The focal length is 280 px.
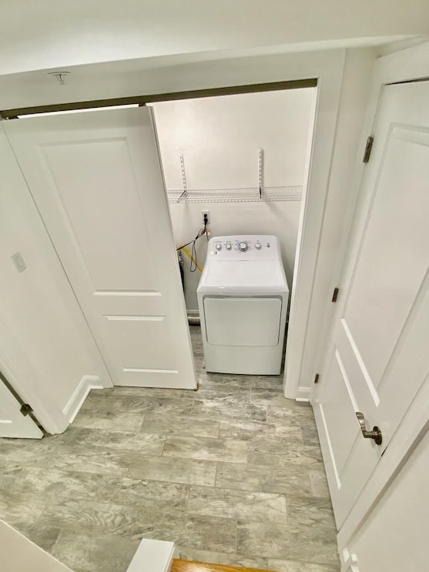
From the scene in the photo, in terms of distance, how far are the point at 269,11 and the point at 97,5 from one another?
19.9 inches

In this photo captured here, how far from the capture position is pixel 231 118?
199cm

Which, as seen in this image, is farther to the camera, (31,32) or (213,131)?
(213,131)

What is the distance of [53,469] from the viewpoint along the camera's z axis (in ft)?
5.59

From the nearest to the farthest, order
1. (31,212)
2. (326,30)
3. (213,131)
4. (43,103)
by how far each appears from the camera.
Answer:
1. (326,30)
2. (43,103)
3. (31,212)
4. (213,131)

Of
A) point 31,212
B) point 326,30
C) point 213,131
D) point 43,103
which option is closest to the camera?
point 326,30

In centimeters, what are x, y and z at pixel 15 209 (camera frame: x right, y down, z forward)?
(-105, -40, 151)

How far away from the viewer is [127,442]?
72.1 inches

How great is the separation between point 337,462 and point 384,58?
1.72 m

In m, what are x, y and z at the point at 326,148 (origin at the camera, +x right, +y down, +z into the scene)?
(0.47, -0.57, 1.20)

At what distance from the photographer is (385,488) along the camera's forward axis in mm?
882

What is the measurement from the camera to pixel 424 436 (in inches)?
27.8

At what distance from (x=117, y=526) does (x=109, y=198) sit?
1.73 metres

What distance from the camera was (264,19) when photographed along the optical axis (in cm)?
84

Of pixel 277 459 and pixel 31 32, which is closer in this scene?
pixel 31 32

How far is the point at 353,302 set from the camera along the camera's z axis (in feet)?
4.08

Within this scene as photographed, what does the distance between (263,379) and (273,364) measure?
16 cm

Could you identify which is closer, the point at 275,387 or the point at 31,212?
the point at 31,212

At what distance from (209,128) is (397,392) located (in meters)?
1.97

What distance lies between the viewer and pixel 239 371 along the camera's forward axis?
7.25 ft

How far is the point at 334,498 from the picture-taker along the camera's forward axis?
1.40 metres

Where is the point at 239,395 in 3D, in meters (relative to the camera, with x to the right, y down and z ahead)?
(0.19, 0.84, 2.09)

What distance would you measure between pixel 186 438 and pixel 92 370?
0.91 meters
